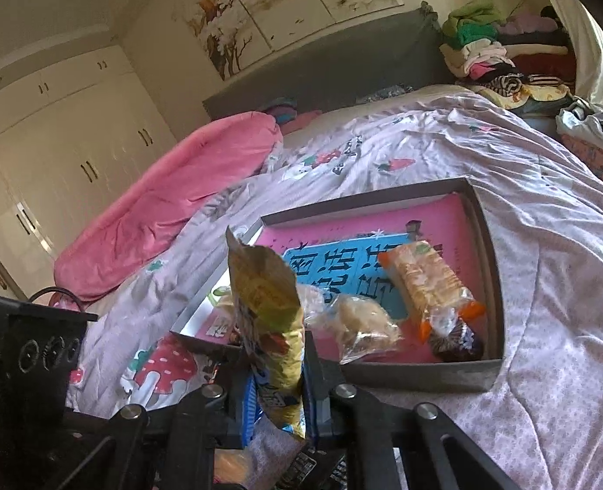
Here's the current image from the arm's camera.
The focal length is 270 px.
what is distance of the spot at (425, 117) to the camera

That's 64.0 centimetres.

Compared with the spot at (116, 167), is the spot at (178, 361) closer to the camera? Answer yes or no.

Yes.

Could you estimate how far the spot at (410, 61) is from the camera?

Around 147.0 centimetres.

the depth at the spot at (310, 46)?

Estimated at 169.9 centimetres.

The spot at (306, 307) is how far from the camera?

Its depth is about 19.6 centimetres.

